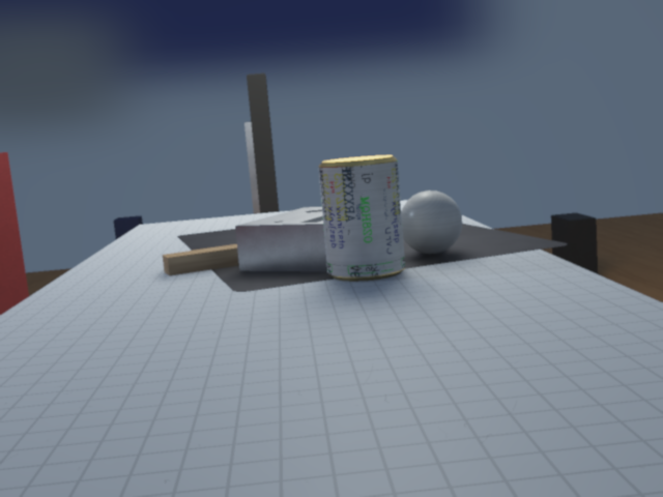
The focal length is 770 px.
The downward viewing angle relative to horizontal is 9°.
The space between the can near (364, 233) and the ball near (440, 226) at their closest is 4.2 cm.
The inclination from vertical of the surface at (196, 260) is 1°.
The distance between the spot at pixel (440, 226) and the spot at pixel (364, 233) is 12.1 cm.
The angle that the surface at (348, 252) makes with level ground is 90°.
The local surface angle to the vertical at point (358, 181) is 0°.
